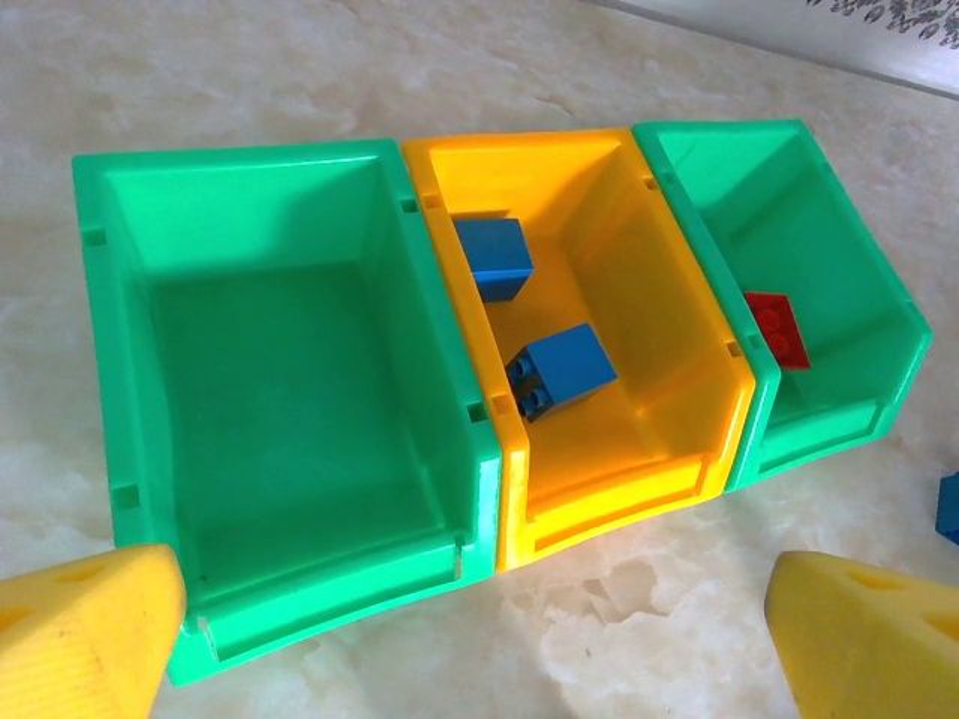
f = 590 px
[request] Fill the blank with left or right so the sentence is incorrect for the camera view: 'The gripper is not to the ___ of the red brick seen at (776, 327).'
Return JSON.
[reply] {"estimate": "left"}
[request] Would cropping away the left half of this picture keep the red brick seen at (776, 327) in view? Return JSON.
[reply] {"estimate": "yes"}
